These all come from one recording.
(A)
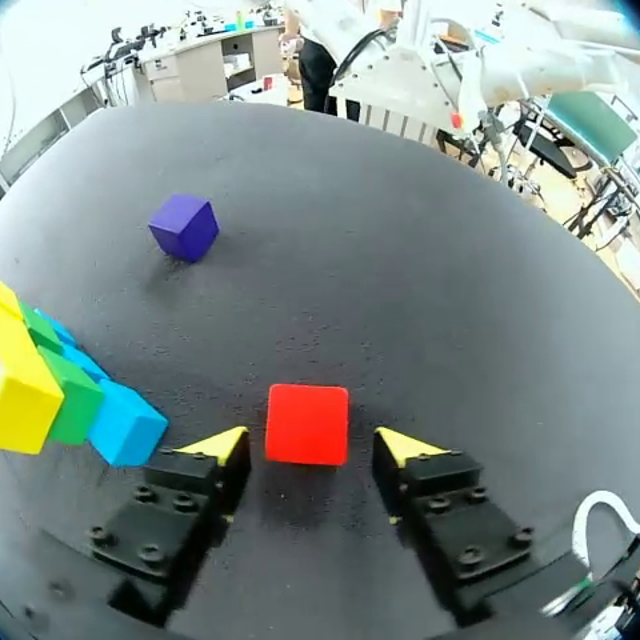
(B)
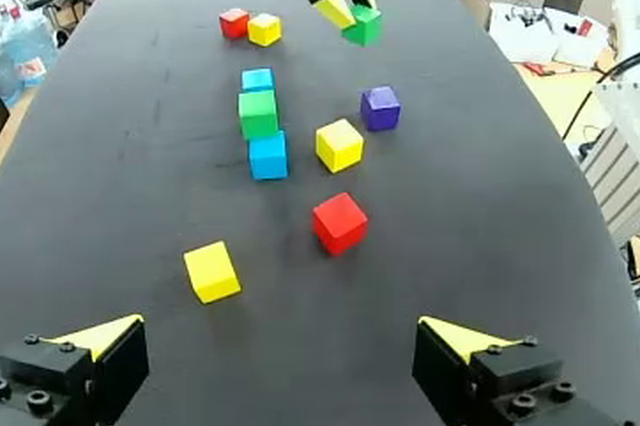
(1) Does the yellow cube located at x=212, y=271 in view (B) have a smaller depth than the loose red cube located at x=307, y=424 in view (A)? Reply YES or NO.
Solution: NO
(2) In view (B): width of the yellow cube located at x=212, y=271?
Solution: 1.3 inches
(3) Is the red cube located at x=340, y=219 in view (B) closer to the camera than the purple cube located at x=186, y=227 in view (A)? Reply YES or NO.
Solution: NO
